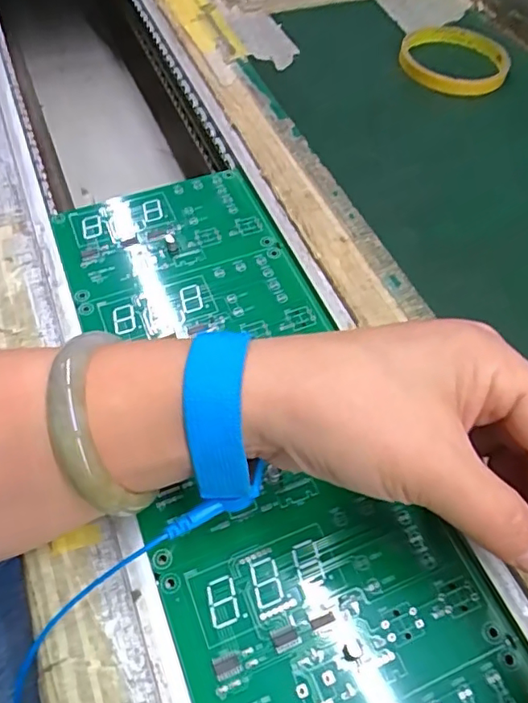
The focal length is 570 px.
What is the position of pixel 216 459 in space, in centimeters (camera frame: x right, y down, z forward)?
(-1.6, 3.6, 18.9)

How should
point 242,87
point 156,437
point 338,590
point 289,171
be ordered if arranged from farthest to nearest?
point 242,87, point 289,171, point 338,590, point 156,437

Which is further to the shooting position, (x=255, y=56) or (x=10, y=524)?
(x=255, y=56)

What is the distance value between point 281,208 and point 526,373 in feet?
0.669

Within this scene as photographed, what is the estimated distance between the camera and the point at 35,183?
1.212 feet

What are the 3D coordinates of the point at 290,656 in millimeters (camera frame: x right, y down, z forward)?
(10, 116, 215)

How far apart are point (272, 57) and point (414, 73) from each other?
0.361 feet

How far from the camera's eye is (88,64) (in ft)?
2.112

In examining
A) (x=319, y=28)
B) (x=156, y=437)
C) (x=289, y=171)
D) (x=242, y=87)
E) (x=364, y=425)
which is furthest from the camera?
(x=319, y=28)

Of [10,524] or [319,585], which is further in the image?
[319,585]

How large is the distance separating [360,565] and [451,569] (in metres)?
0.037

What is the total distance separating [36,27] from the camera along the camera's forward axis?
62.6 centimetres

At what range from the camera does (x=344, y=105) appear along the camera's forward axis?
1.350 ft

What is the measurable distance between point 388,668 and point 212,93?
0.378 m

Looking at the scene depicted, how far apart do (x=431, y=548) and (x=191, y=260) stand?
199 mm

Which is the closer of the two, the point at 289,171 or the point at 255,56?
the point at 289,171

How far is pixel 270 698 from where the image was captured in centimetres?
20.8

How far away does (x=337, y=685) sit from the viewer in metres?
0.210

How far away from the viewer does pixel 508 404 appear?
0.182m

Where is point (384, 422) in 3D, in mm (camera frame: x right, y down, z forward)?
(36, 21, 168)

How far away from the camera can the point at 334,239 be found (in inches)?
12.84

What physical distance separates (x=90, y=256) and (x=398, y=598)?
0.791 ft

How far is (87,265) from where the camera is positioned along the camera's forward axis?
32.6cm
